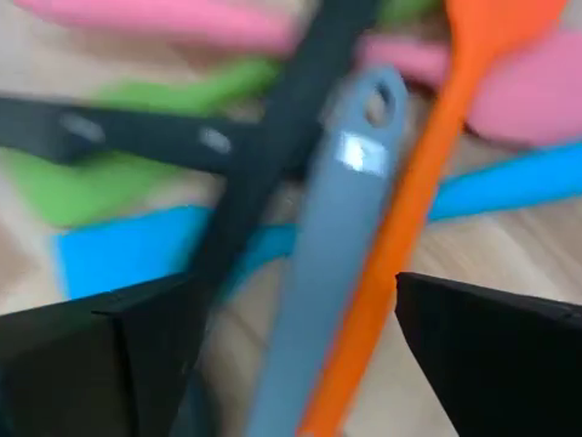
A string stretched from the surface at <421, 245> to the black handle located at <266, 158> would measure 63 millimetres.
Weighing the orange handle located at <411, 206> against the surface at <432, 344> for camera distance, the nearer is the surface at <432, 344>.
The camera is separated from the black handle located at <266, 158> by 118 millimetres.
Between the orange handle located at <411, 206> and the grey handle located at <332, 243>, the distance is 27 millimetres.
